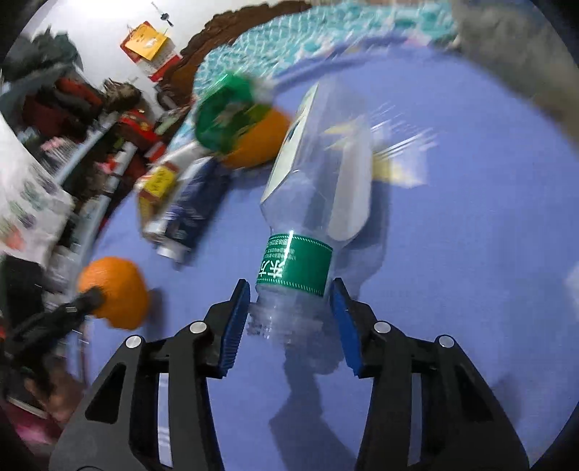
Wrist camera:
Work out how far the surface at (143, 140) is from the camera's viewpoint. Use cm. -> 158.0
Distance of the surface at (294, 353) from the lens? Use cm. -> 13.0
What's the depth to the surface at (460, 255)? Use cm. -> 10.9
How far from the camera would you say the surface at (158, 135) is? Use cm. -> 163.0
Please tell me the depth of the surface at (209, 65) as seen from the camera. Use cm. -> 137.2
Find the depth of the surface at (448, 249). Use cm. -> 11.6
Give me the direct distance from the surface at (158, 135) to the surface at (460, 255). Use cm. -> 218.2
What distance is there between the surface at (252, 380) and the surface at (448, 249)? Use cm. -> 15.8
